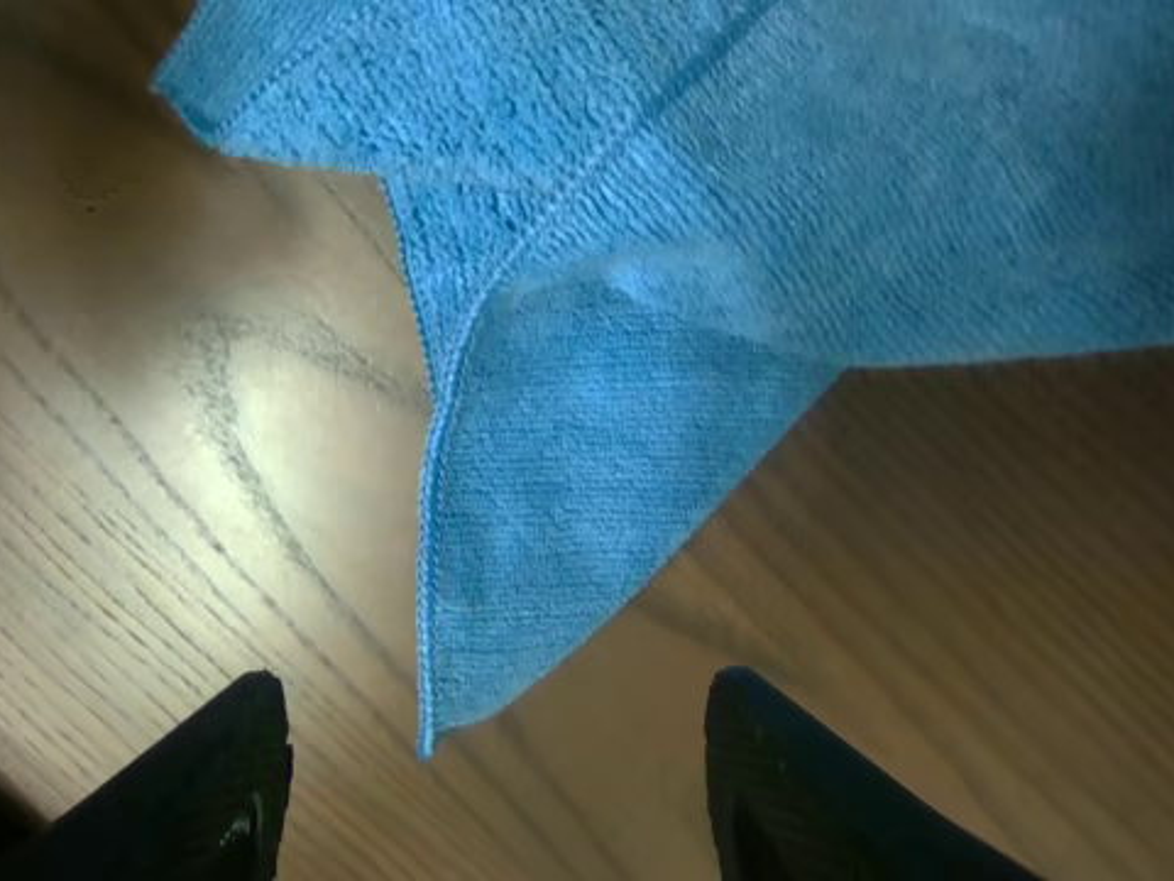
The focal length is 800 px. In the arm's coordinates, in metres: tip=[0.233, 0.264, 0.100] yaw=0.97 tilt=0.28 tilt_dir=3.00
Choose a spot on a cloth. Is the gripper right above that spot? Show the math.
Cloth: pixel (742, 197)
Spot straight below the gripper: (538, 518)
Error right in the image ≈ 0.037 m
Error up in the image ≈ 0.069 m
Image right, in the arm's axes = (cos(yaw), sin(yaw)) = (cos(0.97), sin(0.97)) = (0.565, 0.825)
Image up, in the arm's axes = (-sin(yaw), cos(yaw)) = (-0.825, 0.565)
Move = error right · image right + error up · image up = 0.037 · (0.565, 0.825) + 0.069 · (-0.825, 0.565) = (-0.036, 0.070) m
Goal = tip + move = (0.233, 0.264) + (-0.036, 0.070) = (0.197, 0.334) m
Length of the move = √((-0.036)² + 0.070²) = 0.079 m
Lined up (within 0.02 m)? 0.079 ≥ 0.02, so no
